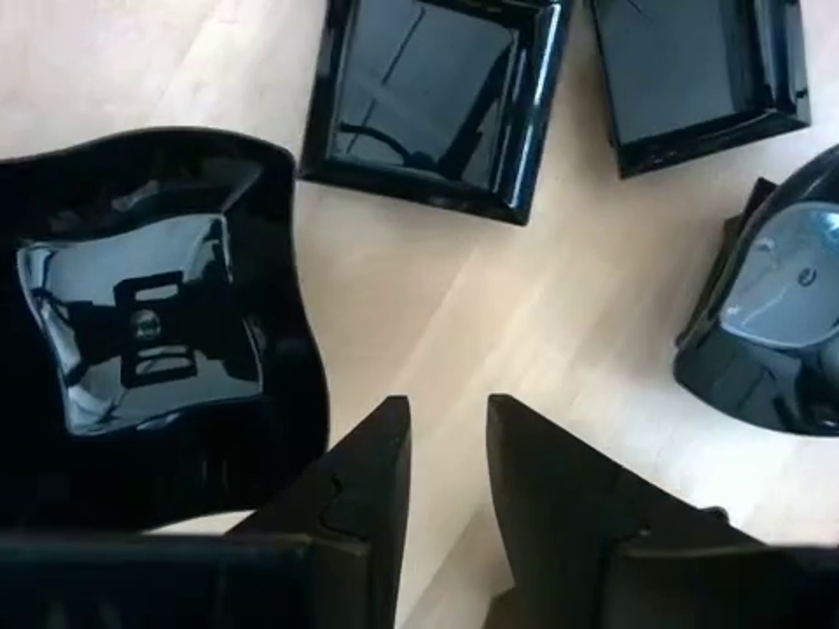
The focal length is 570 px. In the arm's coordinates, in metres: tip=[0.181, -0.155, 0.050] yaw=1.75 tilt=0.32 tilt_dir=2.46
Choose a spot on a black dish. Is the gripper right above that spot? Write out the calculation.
Black dish: at (436, 81)
Going straight down, the gripper lands at: (363, 358)
Offset right in the image ≈ 0.019 m
Offset up in the image ≈ 0.076 m
Image right, in the arm's axes = (cos(yaw), sin(yaw)) = (cos(1.75), sin(1.75)) = (-0.178, 0.984)
Image up, in the arm's axes = (-sin(yaw), cos(yaw)) = (-0.984, -0.178)
Move = offset right × image right + offset up × image up = 0.019 × (-0.178, 0.984) + 0.076 × (-0.984, -0.178) = (-0.078, 0.005) m
New position = tip + move = (0.181, -0.155) + (-0.078, 0.005) = (0.103, -0.150) m
Length of the move = √((-0.078)² + 0.005²) = 0.078 m
Lined up (within 0.02 m)? 0.078 ≥ 0.02, so no
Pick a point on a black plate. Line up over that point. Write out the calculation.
Black plate: at (705, 67)
Going straight down, the gripper lands at: (363, 358)
Offset right in the image ≈ 0.101 m
Offset up in the image ≈ 0.084 m
Image right, in the arm's axes = (cos(yaw), sin(yaw)) = (cos(1.75), sin(1.75)) = (-0.178, 0.984)
Image up, in the arm's axes = (-sin(yaw), cos(yaw)) = (-0.984, -0.178)
Move = offset right × image right + offset up × image up = 0.101 × (-0.178, 0.984) + 0.084 × (-0.984, -0.178) = (-0.101, 0.084) m
New position = tip + move = (0.181, -0.155) + (-0.101, 0.084) = (0.080, -0.071) m
Length of the move = √((-0.101)² + 0.084²) = 0.131 m
Lined up already (within 0.02 m)? 0.131 ≥ 0.02, so no
